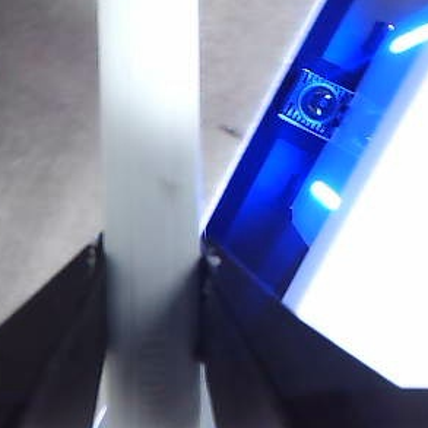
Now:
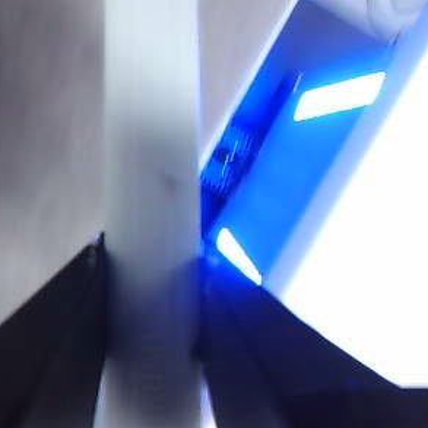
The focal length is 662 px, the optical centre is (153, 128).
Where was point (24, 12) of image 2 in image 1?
out of view
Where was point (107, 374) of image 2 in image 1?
moved
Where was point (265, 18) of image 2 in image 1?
out of view
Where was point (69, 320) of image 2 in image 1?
on the gripper
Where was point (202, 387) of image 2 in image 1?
moved
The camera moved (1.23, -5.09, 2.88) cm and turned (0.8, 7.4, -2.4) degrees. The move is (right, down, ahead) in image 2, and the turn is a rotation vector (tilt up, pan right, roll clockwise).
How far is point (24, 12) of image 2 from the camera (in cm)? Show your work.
In image 1: out of view, so can't triangulate
Depth ≈ 22.5 cm
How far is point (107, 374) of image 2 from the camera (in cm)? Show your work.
In image 1: it moved, so can't triangulate
Depth ≈ 11.6 cm
